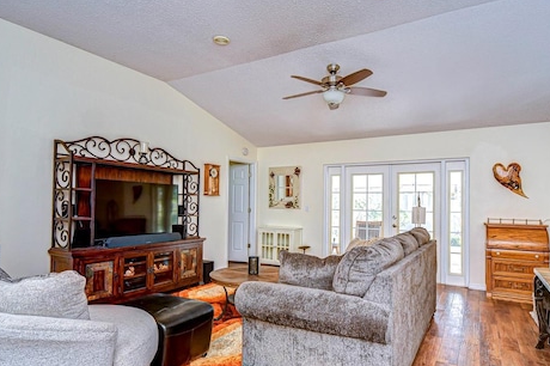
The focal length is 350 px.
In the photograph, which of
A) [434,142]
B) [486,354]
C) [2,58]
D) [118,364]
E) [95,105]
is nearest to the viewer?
[118,364]

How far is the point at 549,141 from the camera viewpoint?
15.2ft

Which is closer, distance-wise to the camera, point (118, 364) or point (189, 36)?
point (118, 364)

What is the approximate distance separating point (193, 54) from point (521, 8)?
10.6 feet

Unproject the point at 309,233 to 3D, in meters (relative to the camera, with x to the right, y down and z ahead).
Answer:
(0.64, 0.94, 6.46)

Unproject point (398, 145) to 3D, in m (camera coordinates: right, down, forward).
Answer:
(2.01, -0.61, 5.62)

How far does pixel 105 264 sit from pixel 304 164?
12.3 feet

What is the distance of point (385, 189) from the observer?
5.79m

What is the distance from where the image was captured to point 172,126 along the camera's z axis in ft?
17.0

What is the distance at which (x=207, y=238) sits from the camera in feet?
18.7

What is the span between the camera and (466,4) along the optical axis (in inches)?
113

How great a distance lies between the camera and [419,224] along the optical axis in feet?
17.1

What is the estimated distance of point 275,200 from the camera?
6.81 meters

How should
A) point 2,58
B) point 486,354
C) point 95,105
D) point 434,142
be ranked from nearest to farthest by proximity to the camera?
point 486,354, point 2,58, point 95,105, point 434,142

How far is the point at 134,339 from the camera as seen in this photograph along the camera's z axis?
1.93 m

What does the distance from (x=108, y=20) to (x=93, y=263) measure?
2474mm

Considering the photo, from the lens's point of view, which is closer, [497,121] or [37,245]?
[37,245]

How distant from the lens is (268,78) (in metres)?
4.48

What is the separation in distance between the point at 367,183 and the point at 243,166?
2482mm

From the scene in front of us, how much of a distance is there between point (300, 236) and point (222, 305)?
2749 millimetres

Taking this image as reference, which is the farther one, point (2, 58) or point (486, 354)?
point (2, 58)

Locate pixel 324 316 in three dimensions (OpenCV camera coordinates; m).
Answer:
(0.29, 0.76, 2.00)

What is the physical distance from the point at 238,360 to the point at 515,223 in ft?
13.9
